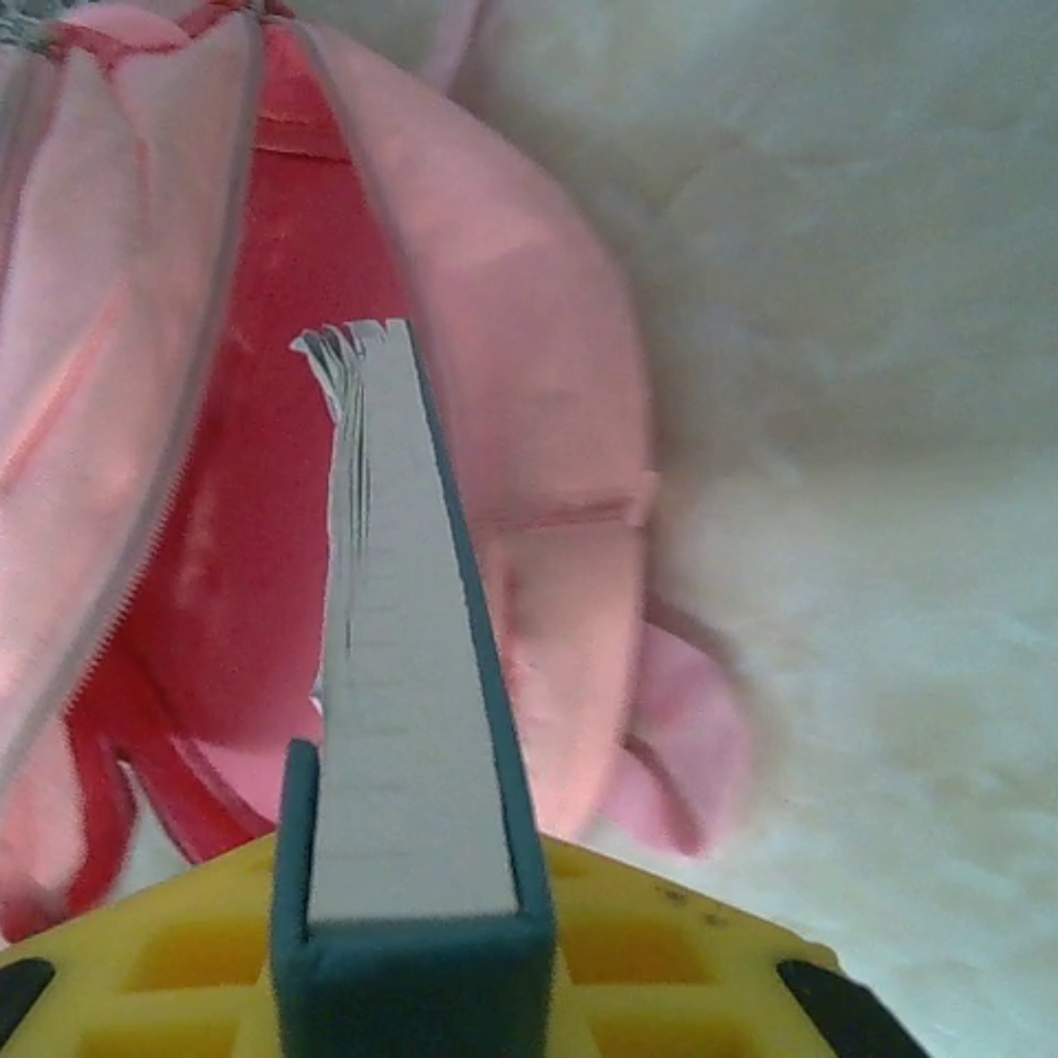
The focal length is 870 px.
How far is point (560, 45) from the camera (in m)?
0.286
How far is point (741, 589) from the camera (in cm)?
23.0
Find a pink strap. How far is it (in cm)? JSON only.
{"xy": [686, 759], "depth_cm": 24.1}
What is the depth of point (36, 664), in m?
0.171
